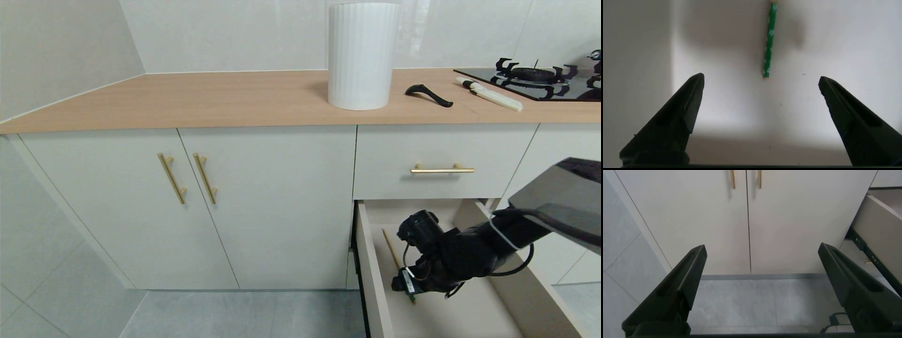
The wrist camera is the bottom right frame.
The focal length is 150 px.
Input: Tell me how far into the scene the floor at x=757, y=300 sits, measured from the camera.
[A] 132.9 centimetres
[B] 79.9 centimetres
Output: [B]
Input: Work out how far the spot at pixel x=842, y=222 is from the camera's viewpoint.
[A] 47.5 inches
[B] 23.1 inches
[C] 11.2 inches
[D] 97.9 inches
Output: [B]
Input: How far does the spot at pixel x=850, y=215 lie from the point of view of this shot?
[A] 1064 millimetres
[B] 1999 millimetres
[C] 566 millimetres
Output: [C]
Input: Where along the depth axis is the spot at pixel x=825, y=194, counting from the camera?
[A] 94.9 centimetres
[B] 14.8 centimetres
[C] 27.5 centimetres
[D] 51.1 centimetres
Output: [D]
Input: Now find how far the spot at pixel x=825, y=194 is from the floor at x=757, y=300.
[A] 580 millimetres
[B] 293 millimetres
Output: [A]
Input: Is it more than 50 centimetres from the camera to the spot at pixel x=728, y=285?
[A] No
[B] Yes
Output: [B]
